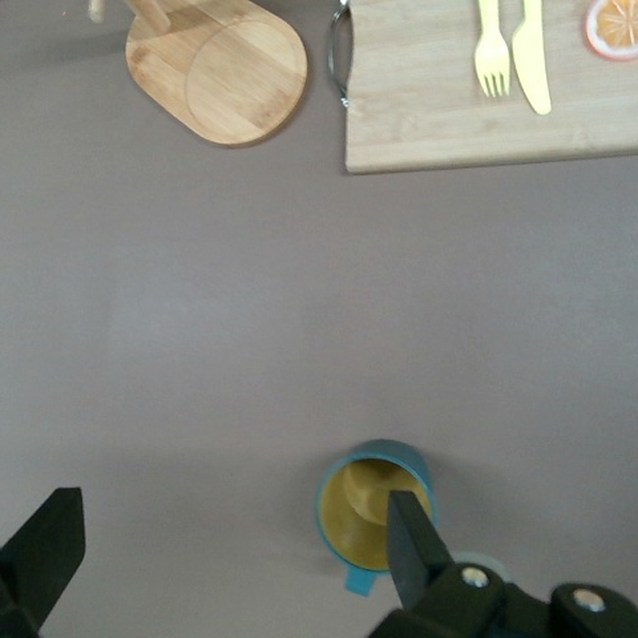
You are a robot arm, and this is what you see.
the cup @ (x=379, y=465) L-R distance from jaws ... Right by 4 in
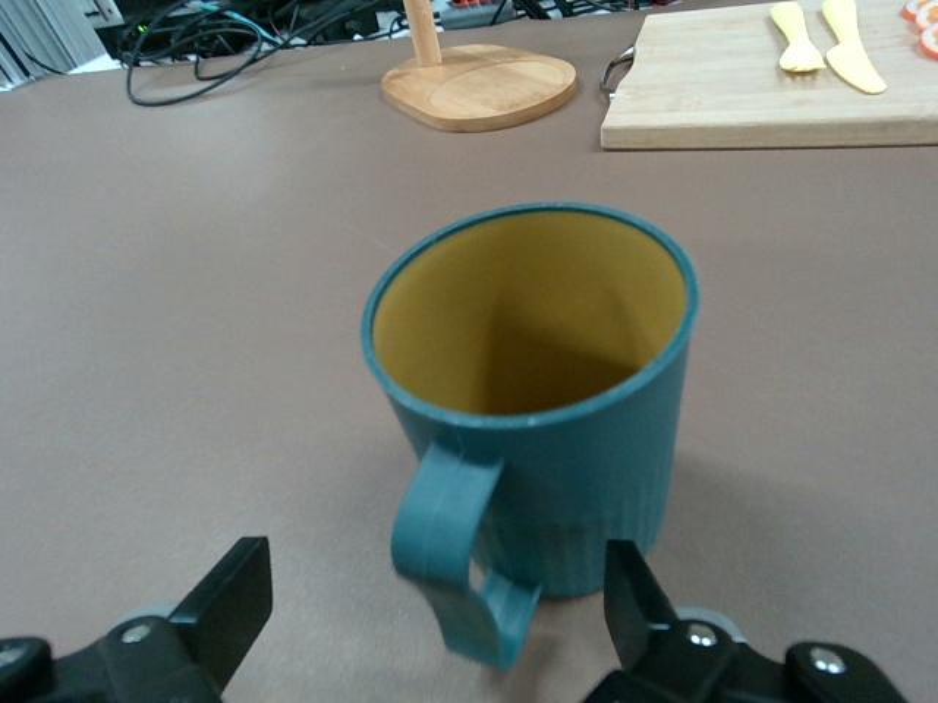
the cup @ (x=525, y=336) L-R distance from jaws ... Right by 1 in
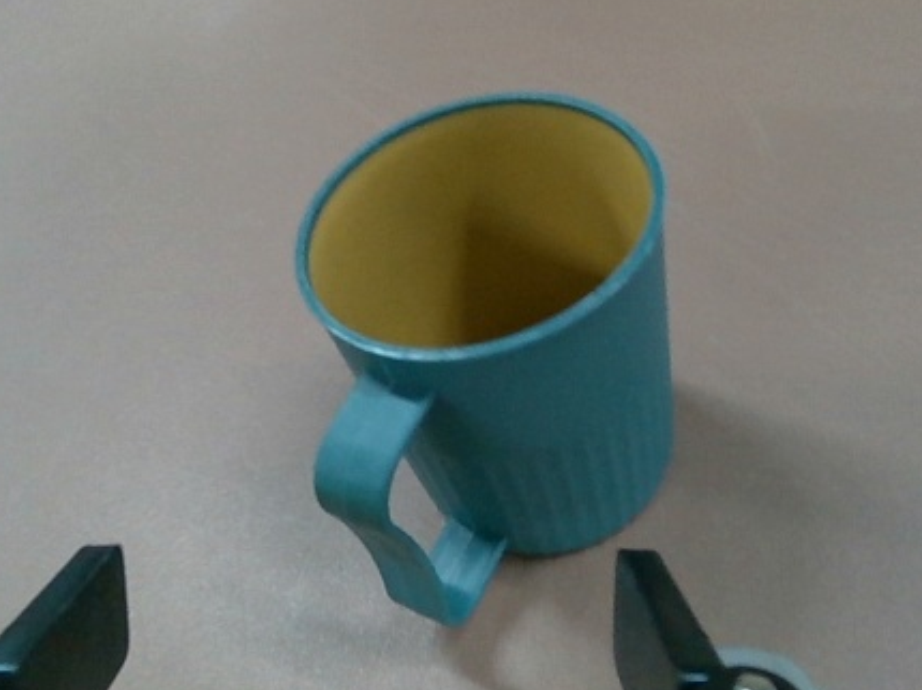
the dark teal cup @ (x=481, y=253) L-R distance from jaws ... Right by 1 in
